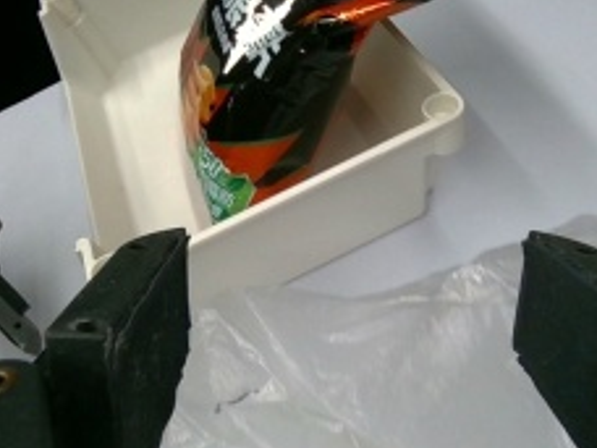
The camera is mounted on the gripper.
> If I'm looking through this camera, how far away is point (278, 334)?
(1) 10.1 cm
(2) 20.3 cm
2
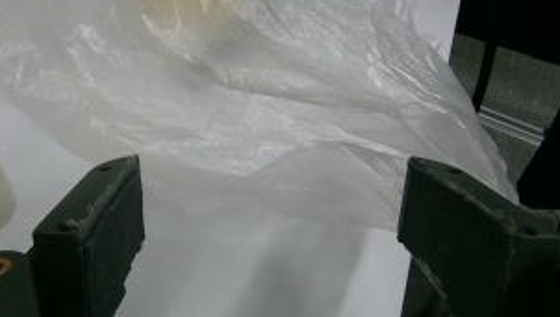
> If I'm looking through this camera, how far away is point (95, 173)?
(1) 13.1 cm
(2) 8.5 cm
2
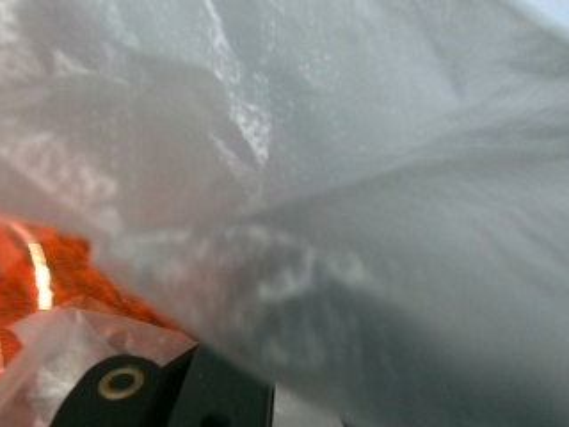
> If I'm looking through this camera, how far away is point (281, 48)?
(1) 30.4 cm
(2) 17.5 cm
2
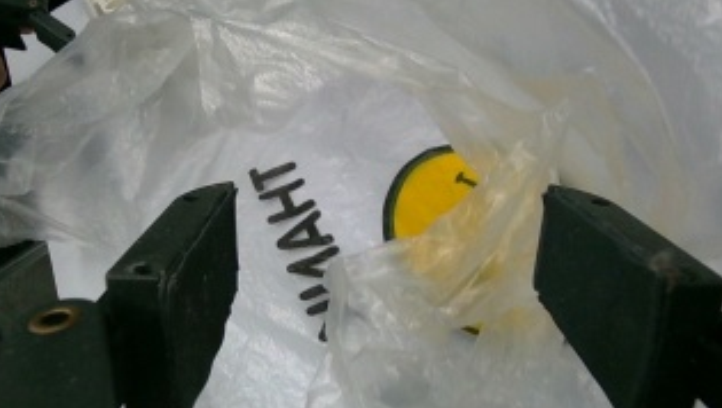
> If I'm looking through this camera, how far away is point (448, 278)?
(1) 2.5 cm
(2) 4.9 cm
(3) 18.7 cm
(4) 9.6 cm
3
